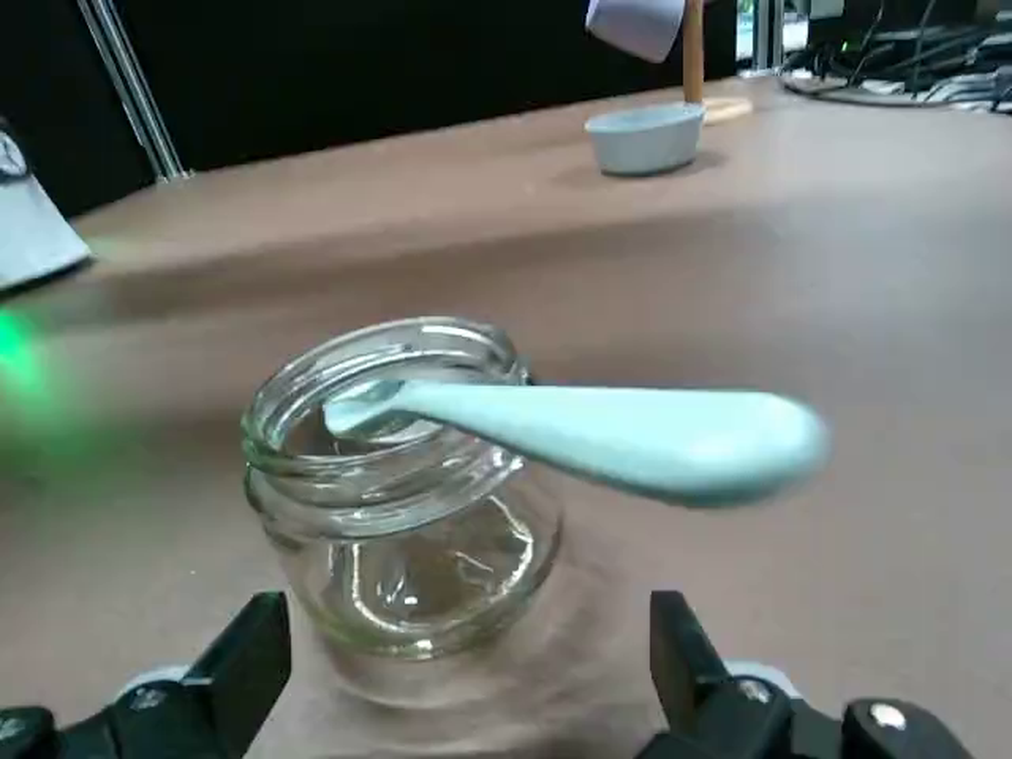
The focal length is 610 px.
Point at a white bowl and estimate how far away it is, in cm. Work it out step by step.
Position in the image: (655, 138)
Edge pixels: (595, 148), (699, 132)
Apparent size = sqrt((699 - 595)**2 + (148 - 132)**2) = 105 px
Physical size ~ 10.1 cm
Distance from the camera = focal length * physical size / apparent size = 610 * 10.1 / 105 = 58.7 cm
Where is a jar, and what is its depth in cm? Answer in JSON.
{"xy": [405, 560], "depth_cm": 17.9}
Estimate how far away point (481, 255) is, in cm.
46.5
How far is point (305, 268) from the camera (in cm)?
51.0
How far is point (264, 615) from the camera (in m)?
0.126
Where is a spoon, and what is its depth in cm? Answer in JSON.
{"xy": [687, 446], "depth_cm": 7.6}
